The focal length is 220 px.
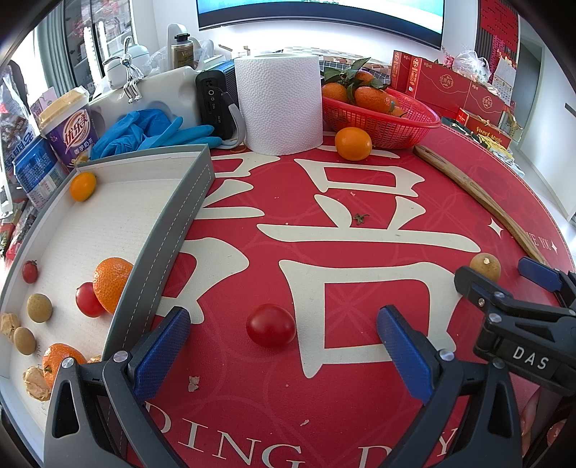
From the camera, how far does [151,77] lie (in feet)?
0.508

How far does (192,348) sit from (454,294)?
16.9 cm

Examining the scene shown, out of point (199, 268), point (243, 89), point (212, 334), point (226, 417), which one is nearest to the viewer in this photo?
point (226, 417)

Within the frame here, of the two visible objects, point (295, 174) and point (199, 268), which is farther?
point (295, 174)

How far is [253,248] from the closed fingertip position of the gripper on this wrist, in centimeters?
3.9

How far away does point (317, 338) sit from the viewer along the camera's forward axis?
107 mm

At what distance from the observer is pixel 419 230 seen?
148mm

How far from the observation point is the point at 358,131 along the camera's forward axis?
0.178m

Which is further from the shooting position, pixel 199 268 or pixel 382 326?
pixel 199 268

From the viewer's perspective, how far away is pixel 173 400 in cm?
8.5

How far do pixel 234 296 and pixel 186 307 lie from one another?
30 millimetres

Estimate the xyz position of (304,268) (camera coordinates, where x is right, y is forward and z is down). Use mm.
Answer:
(13, 132, 13)

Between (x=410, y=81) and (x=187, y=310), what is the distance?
156.3 centimetres

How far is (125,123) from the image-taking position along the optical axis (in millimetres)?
175

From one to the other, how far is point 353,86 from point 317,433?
298 millimetres

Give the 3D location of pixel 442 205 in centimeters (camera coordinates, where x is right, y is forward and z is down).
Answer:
(15.0, 16.6, -3.8)

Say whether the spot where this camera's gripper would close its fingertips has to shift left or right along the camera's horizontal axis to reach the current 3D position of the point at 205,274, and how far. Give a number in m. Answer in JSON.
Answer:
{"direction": "left", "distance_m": 0.048}

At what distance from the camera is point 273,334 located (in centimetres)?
9.5

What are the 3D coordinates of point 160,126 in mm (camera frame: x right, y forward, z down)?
(-137, 194, -133)

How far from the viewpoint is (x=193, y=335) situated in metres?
0.108

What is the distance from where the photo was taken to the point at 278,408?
0.281 feet

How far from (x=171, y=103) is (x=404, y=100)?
313mm

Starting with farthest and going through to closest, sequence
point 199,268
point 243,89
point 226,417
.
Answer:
point 243,89 → point 199,268 → point 226,417

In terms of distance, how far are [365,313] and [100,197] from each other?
27.4 centimetres

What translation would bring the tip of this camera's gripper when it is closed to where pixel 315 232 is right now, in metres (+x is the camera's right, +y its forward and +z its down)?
(0.022, 0.017, -0.043)

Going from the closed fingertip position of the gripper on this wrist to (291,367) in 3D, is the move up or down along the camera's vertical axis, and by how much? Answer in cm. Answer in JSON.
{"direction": "down", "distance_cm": 2.6}

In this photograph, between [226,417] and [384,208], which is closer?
[226,417]
